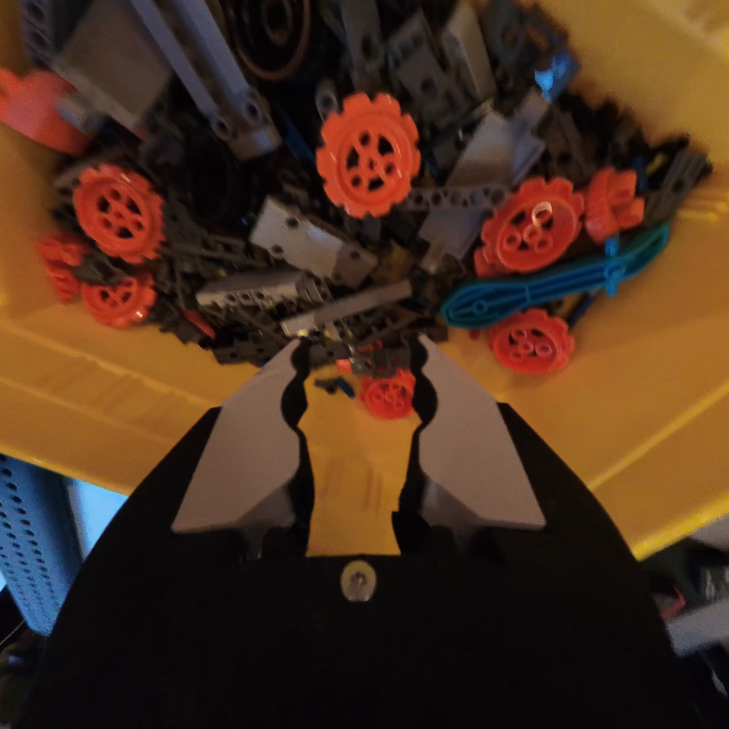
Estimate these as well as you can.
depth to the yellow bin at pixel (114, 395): 150 millimetres
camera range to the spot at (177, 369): 173 millimetres
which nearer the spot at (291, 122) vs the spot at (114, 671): the spot at (114, 671)
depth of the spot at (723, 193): 118 millimetres
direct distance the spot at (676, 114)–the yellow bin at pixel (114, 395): 256 millimetres
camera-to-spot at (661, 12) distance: 80 millimetres
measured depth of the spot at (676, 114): 110 millimetres
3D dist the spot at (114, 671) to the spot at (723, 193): 214 millimetres
